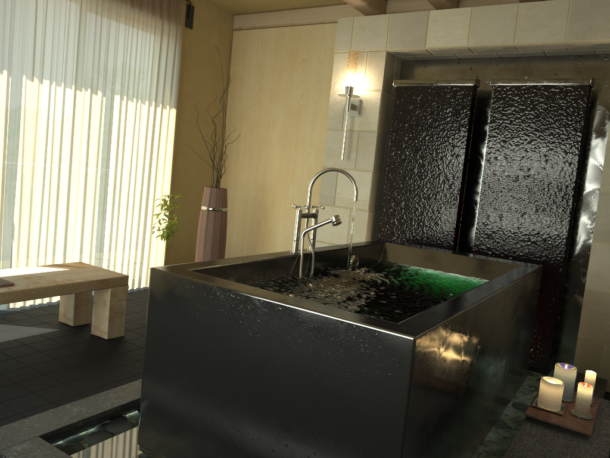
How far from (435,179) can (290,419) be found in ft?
8.48

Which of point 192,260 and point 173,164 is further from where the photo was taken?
point 192,260

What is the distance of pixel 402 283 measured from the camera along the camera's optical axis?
111 inches

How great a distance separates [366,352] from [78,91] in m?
3.31

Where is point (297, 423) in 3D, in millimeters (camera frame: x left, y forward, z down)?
(23, 1657, 635)

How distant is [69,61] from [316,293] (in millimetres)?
2732

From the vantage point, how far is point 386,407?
1.49 meters

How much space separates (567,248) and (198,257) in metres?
2.73

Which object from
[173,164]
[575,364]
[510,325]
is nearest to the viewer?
[510,325]

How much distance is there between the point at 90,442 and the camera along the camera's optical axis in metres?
2.11

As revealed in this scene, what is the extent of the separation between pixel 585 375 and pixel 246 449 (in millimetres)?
1640

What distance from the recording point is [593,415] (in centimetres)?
232

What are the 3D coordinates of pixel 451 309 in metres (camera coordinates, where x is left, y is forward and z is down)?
(-0.51, 1.82, 0.30)

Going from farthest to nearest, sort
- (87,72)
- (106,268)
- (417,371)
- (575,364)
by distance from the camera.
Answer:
(106,268) → (87,72) → (575,364) → (417,371)

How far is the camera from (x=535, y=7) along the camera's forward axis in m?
3.46

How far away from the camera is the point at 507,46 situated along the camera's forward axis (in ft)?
11.8

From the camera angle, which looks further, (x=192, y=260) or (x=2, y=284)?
(x=192, y=260)

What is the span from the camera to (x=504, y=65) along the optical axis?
12.7 ft

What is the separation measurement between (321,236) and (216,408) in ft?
8.65

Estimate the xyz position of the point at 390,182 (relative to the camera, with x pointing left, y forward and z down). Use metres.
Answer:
(-0.66, 4.06, -0.30)

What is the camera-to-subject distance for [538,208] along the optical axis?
3.49 meters

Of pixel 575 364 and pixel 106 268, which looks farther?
pixel 106 268

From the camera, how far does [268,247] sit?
509 cm
